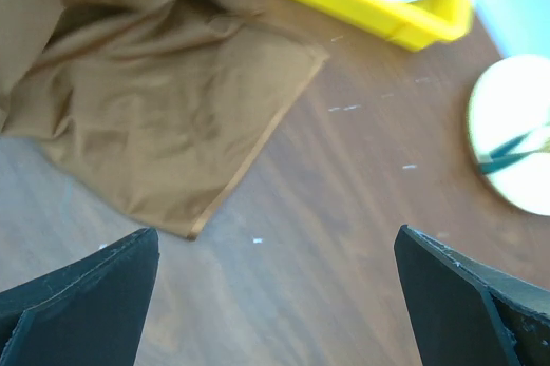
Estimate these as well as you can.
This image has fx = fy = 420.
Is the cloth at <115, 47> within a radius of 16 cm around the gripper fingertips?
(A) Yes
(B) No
(B) No
